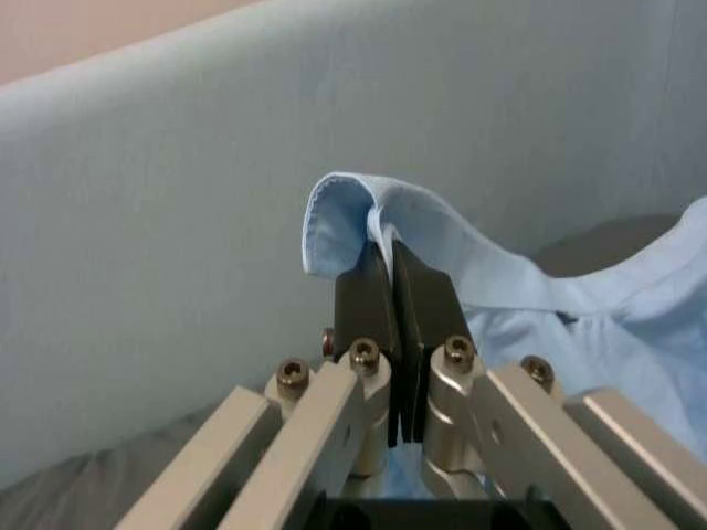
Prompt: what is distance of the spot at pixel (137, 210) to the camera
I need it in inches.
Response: 17.4 in

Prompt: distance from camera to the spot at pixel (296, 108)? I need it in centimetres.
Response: 45.3 cm

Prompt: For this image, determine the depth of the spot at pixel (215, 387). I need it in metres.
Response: 0.549 m

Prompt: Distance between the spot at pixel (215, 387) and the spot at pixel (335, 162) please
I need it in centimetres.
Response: 31.3 cm

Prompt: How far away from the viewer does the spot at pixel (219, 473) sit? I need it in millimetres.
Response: 63 mm

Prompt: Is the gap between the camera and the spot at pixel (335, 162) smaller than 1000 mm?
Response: yes

